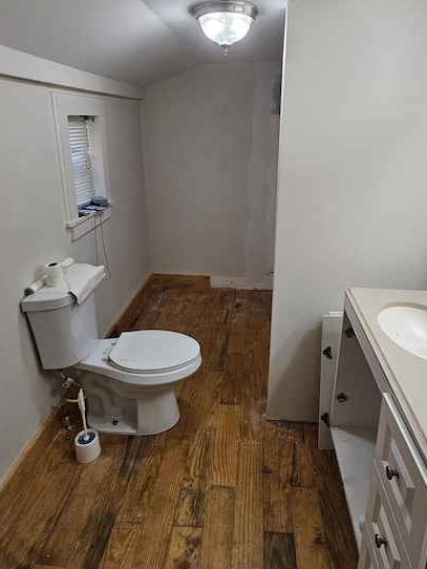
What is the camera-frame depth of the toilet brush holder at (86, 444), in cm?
174.9
